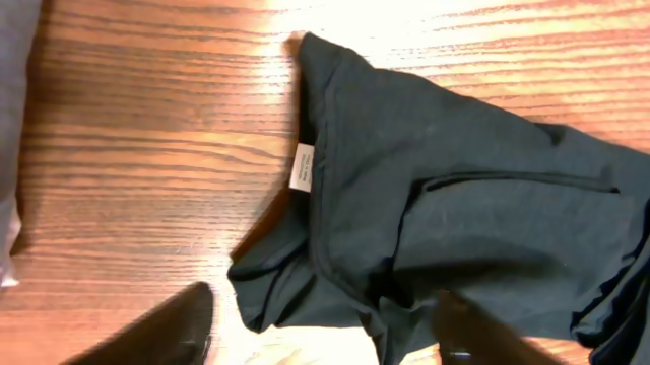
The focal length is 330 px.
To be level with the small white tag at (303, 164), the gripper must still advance 10.7 centimetres.
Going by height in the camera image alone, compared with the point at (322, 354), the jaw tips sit higher.
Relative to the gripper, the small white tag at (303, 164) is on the left.
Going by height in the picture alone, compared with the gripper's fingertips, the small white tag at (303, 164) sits higher.
